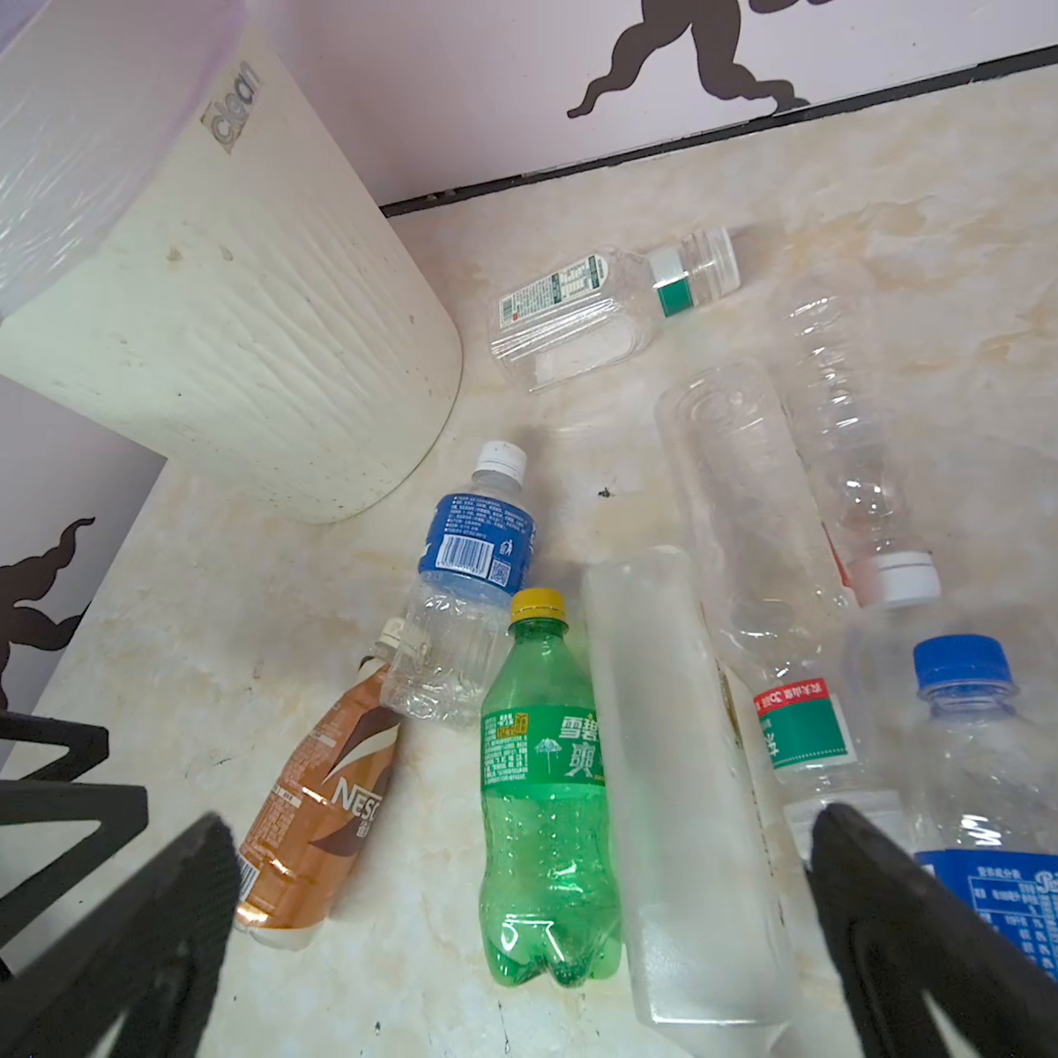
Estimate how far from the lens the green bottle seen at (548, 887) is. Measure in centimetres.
Approximately 24.3 centimetres
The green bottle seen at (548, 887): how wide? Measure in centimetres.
Approximately 5.5 centimetres
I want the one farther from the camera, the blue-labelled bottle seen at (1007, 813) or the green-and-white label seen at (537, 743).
The green-and-white label
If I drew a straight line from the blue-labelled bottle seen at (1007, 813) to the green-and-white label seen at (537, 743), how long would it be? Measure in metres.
Approximately 0.169 metres
